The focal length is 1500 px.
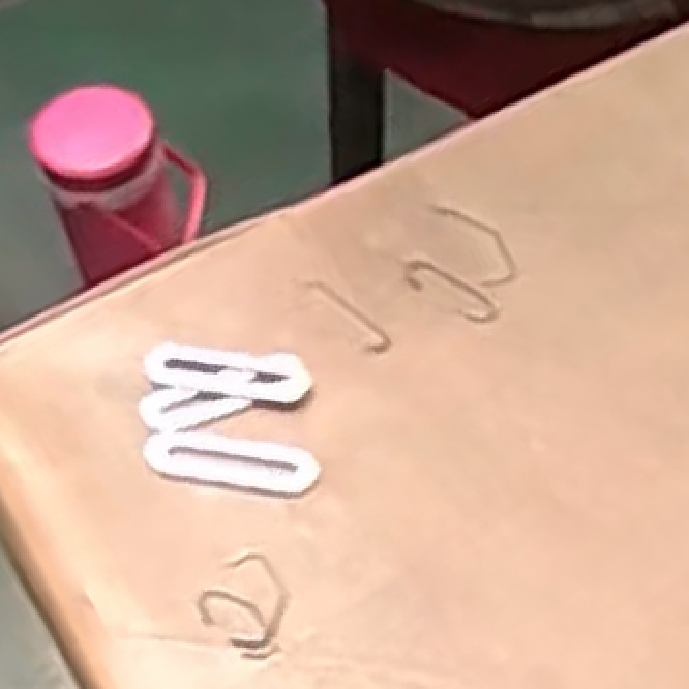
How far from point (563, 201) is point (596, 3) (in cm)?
19.3

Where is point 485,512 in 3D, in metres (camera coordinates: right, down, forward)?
(0.045, 0.054, 0.478)

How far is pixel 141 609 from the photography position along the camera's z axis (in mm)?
463

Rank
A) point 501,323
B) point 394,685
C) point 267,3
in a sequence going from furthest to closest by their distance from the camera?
point 267,3 > point 501,323 > point 394,685

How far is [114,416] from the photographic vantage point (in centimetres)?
50.6

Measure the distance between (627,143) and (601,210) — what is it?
0.034 metres

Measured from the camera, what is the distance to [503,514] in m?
0.477

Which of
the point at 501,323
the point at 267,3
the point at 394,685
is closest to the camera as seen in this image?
the point at 394,685

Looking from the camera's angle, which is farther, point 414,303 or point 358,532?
point 414,303

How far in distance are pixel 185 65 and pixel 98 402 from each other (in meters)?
1.367

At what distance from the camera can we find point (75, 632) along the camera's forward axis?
463 mm

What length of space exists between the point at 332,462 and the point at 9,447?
106mm

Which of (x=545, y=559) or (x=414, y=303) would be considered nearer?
(x=545, y=559)

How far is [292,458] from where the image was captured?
0.493m

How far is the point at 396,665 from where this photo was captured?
1.476 ft

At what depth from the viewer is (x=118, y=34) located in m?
1.756

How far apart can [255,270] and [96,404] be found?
0.073 meters

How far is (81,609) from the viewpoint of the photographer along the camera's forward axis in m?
0.465

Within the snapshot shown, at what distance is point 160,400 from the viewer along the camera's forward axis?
0.509 meters

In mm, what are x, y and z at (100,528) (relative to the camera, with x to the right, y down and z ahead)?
(-77, 59, 482)

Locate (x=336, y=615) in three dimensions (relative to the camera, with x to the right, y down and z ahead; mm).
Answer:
(-2, 83, 459)

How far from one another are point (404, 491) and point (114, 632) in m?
0.100
